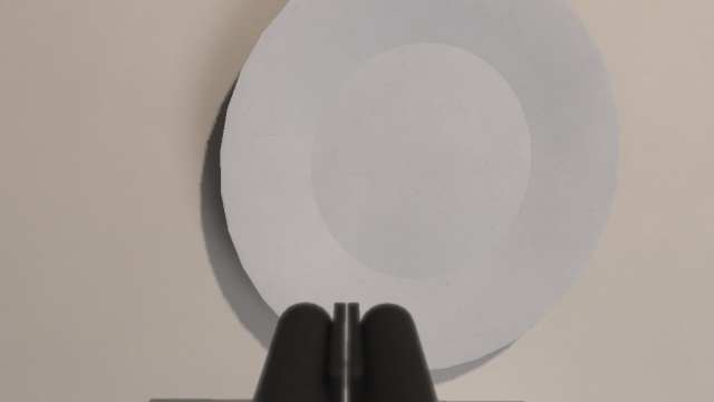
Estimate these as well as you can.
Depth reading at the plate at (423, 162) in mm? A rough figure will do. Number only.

414

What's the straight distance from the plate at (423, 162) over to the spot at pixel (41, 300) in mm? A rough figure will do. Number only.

242

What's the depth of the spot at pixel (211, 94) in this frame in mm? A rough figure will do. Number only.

374

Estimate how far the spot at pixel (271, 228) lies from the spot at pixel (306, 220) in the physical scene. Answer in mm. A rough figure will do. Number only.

24

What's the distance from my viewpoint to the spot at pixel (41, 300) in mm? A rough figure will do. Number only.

367

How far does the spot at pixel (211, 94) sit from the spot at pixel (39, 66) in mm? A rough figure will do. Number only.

91

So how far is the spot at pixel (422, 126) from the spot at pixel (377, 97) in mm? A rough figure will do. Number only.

35

